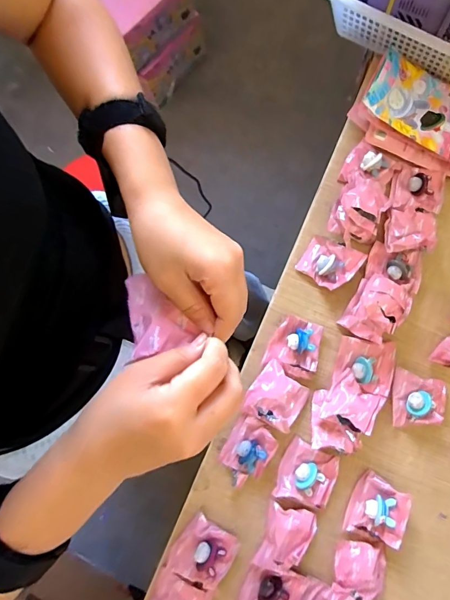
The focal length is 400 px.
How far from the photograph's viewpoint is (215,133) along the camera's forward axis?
139.1cm

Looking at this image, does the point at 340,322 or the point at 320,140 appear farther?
the point at 320,140

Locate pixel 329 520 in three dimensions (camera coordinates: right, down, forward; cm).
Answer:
(14.1, 28.6, 52.2)

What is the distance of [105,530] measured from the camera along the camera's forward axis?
1.294m

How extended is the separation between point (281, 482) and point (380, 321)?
245 millimetres

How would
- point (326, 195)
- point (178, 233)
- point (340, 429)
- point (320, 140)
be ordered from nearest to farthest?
point (178, 233)
point (340, 429)
point (326, 195)
point (320, 140)

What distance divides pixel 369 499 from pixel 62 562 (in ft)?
3.388

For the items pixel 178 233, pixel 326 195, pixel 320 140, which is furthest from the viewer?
pixel 320 140

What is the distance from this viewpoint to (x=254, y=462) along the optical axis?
1.718 feet

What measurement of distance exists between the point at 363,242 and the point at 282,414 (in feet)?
0.876

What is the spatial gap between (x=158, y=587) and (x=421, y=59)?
2.636ft

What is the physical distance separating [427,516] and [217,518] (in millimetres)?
276

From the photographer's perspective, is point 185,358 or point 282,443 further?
point 282,443

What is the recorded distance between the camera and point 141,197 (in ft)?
0.929

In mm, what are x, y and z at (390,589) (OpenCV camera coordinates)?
(213, 365, 502)

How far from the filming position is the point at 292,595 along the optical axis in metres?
0.509

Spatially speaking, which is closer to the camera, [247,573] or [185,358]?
[185,358]

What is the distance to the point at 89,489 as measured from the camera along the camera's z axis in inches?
10.86

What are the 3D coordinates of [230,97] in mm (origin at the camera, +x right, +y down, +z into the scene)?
(28, -734, 1397)

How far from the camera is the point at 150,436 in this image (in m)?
0.243

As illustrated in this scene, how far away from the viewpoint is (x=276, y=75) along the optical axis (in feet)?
4.655

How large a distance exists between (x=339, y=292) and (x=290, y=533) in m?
0.321

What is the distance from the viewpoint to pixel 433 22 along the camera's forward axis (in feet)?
1.633
